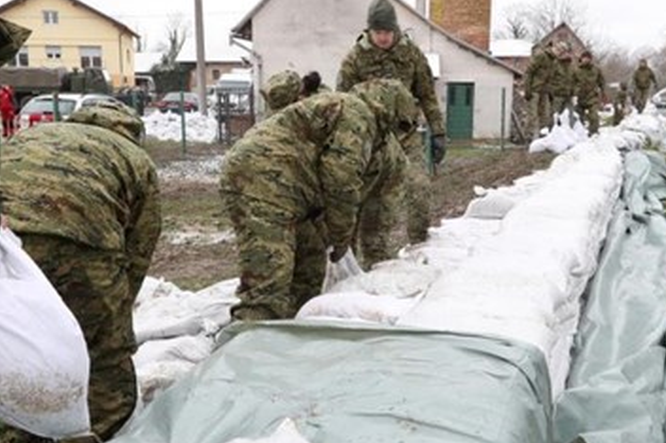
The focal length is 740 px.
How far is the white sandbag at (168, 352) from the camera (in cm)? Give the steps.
Edge pixels: (134, 354), (212, 348)
Physical span ≈ 31.3 cm
Apparent span = √((212 − 134)² + (354 − 348)²) = 78 px
Depth = focal length × physical span / apparent span = 740 × 31.3 / 78 = 296.9 cm
